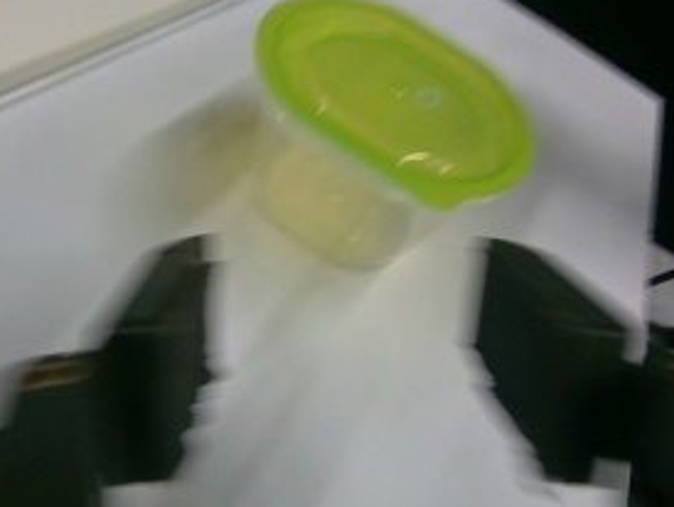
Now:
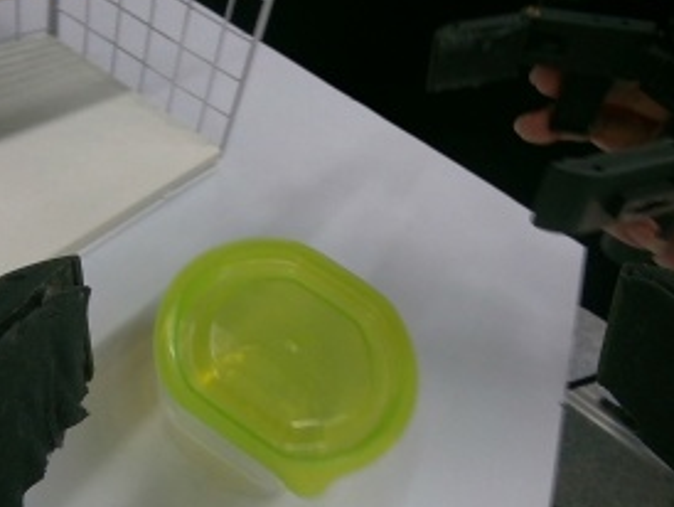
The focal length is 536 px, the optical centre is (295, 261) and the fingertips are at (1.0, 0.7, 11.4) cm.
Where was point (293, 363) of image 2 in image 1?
[403, 109]
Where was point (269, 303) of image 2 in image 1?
[370, 59]
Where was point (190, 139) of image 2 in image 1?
out of view
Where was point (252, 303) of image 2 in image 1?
[353, 56]
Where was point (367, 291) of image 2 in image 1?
[470, 59]
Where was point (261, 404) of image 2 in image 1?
[377, 135]
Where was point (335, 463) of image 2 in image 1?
[465, 187]
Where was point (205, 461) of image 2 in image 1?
[296, 233]
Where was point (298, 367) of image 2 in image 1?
[409, 114]
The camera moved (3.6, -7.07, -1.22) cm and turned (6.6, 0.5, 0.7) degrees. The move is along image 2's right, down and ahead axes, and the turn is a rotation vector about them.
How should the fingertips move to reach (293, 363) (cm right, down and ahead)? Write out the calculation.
Match in image 1: (403, 109)
Lens distortion: small
Without the rotation = (403, 109) rotated by (-6.6, -0.5, -0.7) degrees = (394, 173)
Disparity in y = 173 - 363 = -190 px
Pixels from centre = 173 - 261 = -88 px
Depth = (focal length · move down - pixels from centre · move ahead) / disparity = (536 · (-7.07) - (-88) · (-1.22)) / (-190) = (-3789.52 - 107.36) / (-190) = -3896.88 / (-190) = 20.5 cm
Right of the camera = (x - centre x) · depth / focal length = (293 - 295) · 20.5 / 536 = -0.1 cm
Down from the camera = (y - centre y) · depth / focal length = (363 - 261) · 20.5 / 536 = 3.9 cm
From the fingertips = (right, down, depth) - fingertips = (-0.1, 3.9, 20.5) - (1.0, 0.7, 11.4) = (-1.1, 3.2, 9.1) cm
Between the fingers? no
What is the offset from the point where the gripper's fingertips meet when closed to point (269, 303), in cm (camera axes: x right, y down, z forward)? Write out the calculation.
Match in image 1: (370, 59)
Lens distortion: small
Without the rotation = (370, 59) rotated by (-6.6, -0.5, -0.7) degrees = (361, 126)
Disparity in y = 126 - 303 = -177 px
Pixels from centre = 126 - 261 = -135 px
Depth = (focal length · move down - pixels from centre · move ahead) / disparity = (536 · (-7.07) - (-135) · (-1.22)) / (-177) = (-3789.52 - 164.7) / (-177) = -3954.22 / (-177) = 22.3 cm
Right of the camera = (x - centre x) · depth / focal length = (269 - 295) · 22.3 / 536 = -1.1 cm
Down from the camera = (y - centre y) · depth / focal length = (303 - 261) · 22.3 / 536 = 1.7 cm
From the fingertips = (right, down, depth) - fingertips = (-1.1, 1.7, 22.3) - (1.0, 0.7, 11.4) = (-2.1, 1.0, 10.9) cm
Between the fingers? no
